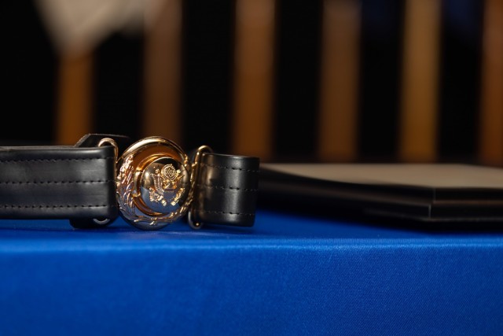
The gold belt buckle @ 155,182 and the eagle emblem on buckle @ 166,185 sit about 0.008 metres from each other.
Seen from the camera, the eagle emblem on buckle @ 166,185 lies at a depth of 0.680 metres.
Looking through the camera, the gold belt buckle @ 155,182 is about 0.676 metres away.
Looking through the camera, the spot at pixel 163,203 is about 0.680 metres away.
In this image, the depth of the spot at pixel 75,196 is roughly 0.659 metres.
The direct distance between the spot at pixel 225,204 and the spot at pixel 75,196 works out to 0.098 metres.
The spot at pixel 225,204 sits 0.695 metres from the camera.
